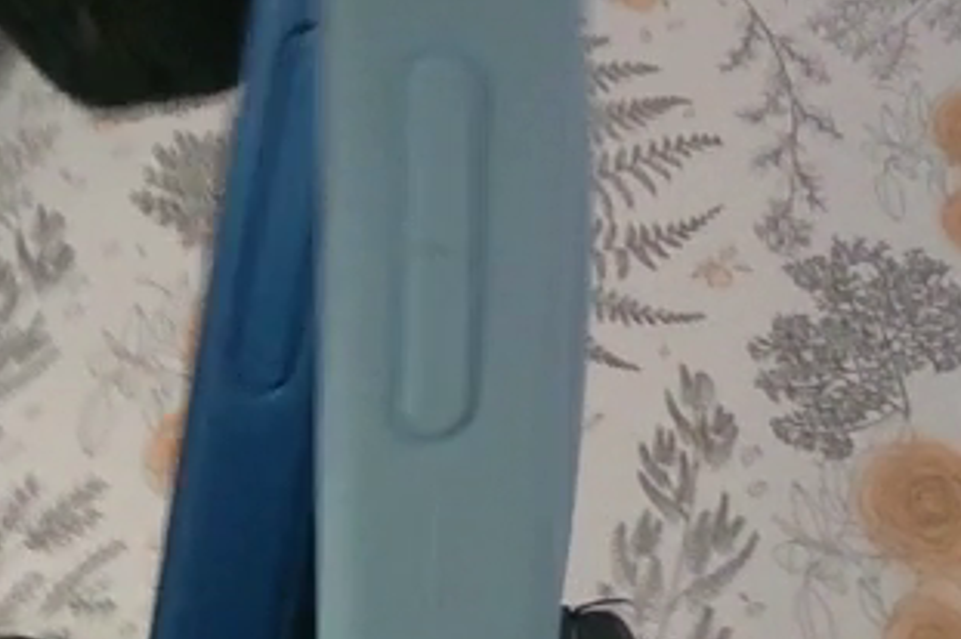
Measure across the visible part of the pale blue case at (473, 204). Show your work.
True size ≈ 1.2 cm
Edge pixels: (324, 199), (587, 209)
Size in pixels = √((587 - 324)² + (209 - 199)²) = 263 px
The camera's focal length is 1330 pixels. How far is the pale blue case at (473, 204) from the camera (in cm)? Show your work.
Depth = focal length × true size / size in pixels = 1330 × 1.2 / 263 = 6.1 cm
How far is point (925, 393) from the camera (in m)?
0.380
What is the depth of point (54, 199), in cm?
42.0
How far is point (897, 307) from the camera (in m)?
0.399
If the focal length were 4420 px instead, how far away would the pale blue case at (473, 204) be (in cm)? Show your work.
Depth = focal length × true size / size in pixels = 4420 × 1.2 / 263 = 20.2 cm
